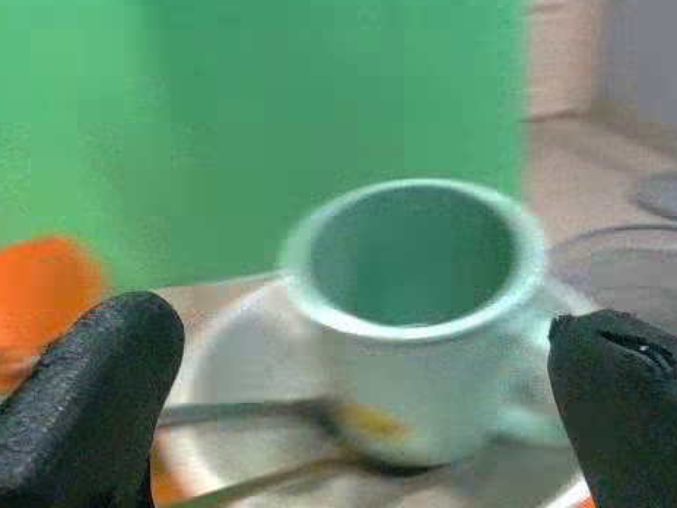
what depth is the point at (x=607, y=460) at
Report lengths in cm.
8.3
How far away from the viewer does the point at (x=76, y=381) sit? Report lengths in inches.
2.6
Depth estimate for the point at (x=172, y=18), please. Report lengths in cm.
33.9
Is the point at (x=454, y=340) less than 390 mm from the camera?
Yes
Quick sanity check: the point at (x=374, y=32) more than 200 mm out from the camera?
Yes
